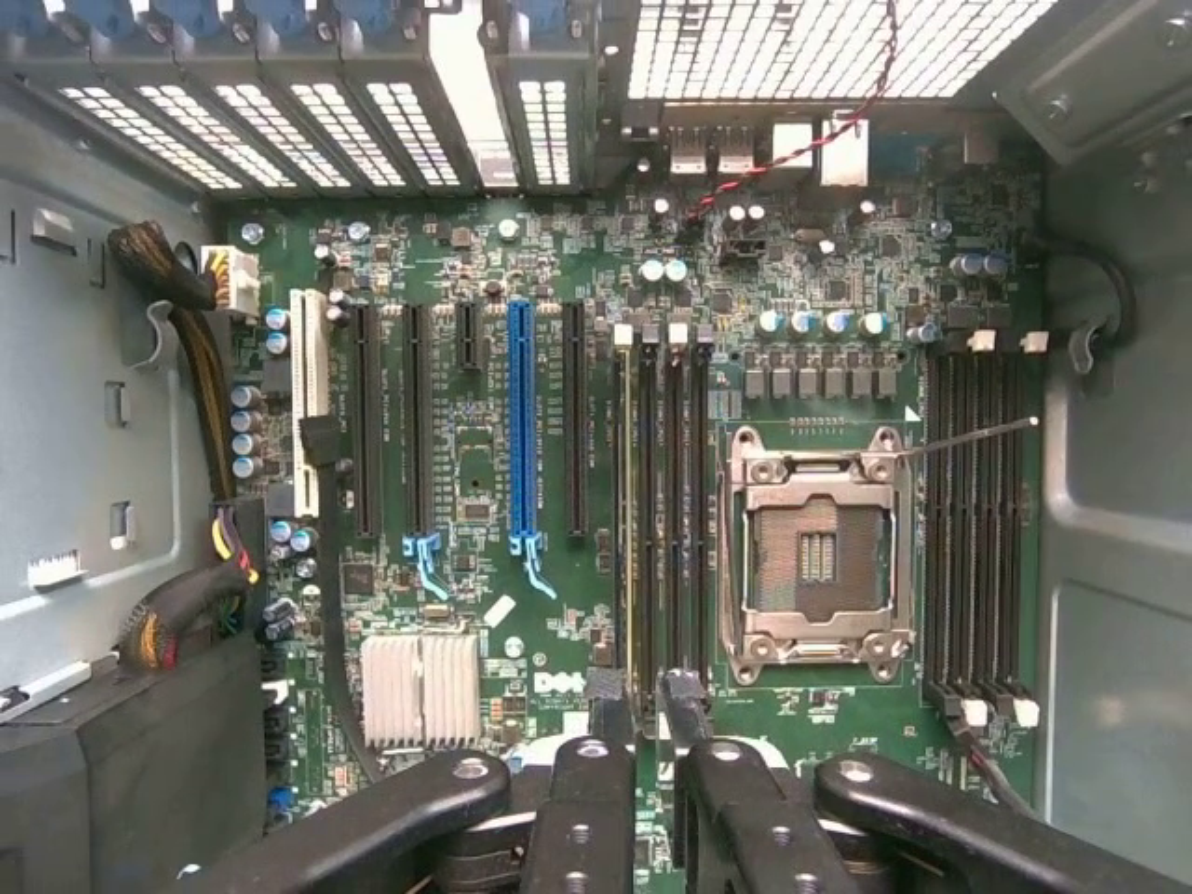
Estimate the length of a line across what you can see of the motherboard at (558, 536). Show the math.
Actual size ≈ 31.0 cm
Endpoints: (269, 567), (1038, 487)
Apparent size = √((1038 − 269)² + (567 − 487)²) = 773 px
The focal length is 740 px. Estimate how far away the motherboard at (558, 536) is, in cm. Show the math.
Depth = focal length × actual size ÷ apparent size = 740 × 31.0 ÷ 773 = 29.7 cm
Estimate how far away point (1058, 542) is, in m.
0.28
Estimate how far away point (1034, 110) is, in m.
0.23
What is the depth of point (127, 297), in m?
0.23
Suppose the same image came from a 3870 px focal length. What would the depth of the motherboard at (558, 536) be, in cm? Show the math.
Depth = focal length × actual size ÷ apparent size = 3870 × 31.0 ÷ 773 = 155.2 cm
